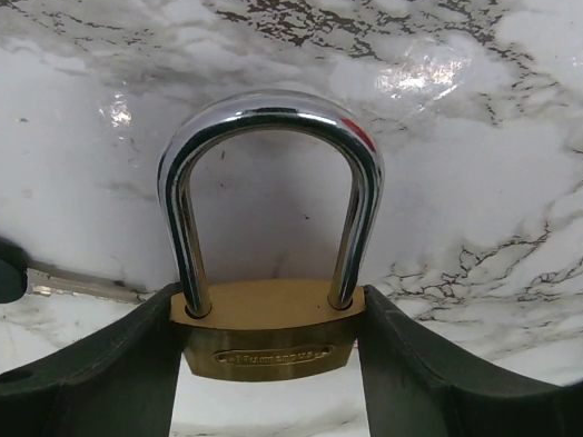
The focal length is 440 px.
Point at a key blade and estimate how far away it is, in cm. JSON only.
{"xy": [78, 287], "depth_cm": 14.6}
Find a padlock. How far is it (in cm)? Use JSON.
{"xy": [268, 350], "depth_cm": 12.5}
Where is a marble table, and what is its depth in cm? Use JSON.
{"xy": [511, 167], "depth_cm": 13.1}
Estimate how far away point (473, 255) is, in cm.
15.3
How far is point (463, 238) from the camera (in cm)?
14.7
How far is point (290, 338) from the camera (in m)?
0.124
